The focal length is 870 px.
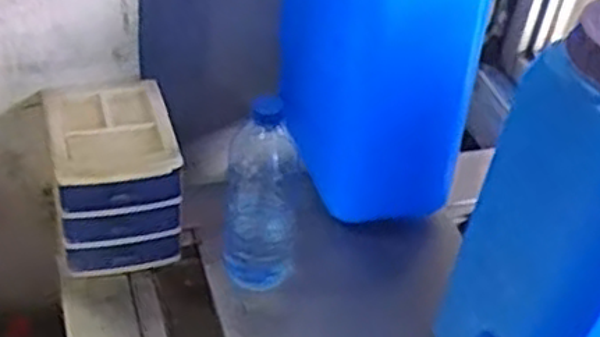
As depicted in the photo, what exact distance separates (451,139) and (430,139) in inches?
1.07

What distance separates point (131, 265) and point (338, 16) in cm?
38.1

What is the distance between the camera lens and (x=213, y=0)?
1.325 meters

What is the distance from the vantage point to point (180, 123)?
1473 mm

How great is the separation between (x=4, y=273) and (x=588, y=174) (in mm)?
808

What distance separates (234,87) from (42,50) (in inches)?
18.40

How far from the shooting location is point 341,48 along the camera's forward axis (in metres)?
1.006

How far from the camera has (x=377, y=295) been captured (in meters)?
1.063

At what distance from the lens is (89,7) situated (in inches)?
39.06

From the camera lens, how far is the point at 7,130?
1055 millimetres

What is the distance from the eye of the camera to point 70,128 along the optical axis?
1.000m

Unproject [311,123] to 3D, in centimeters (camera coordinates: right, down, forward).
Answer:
(1.3, -5.5, 105.8)

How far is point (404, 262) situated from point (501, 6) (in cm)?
52.9

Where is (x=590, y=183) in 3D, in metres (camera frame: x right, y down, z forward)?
(0.242, 0.012, 0.736)

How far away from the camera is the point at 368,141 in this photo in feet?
3.486

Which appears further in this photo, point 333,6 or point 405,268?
point 405,268

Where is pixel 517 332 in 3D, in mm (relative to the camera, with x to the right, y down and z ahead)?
(211, 160, 854)

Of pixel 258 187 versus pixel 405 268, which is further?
pixel 405 268

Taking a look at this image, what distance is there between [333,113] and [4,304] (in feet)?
1.836

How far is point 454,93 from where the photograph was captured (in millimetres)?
1035
